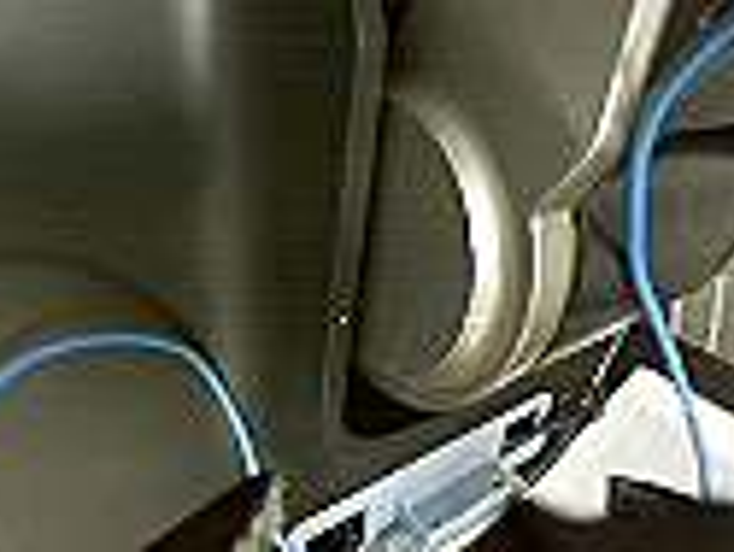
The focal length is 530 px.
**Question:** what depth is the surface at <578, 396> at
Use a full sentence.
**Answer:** Judging by eye, the surface at <578, 396> is 0.411 metres from the camera.

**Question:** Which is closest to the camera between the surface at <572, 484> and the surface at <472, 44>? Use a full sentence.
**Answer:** Of the surface at <572, 484> and the surface at <472, 44>, the lower depth value goes to the surface at <472, 44>.

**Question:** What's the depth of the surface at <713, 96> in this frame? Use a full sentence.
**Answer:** Relative to the camera, the surface at <713, 96> sits at a depth of 0.133 metres.

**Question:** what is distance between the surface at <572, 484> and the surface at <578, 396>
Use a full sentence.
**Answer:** The surface at <578, 396> lies at a distance from the surface at <572, 484> of about 0.434 metres.

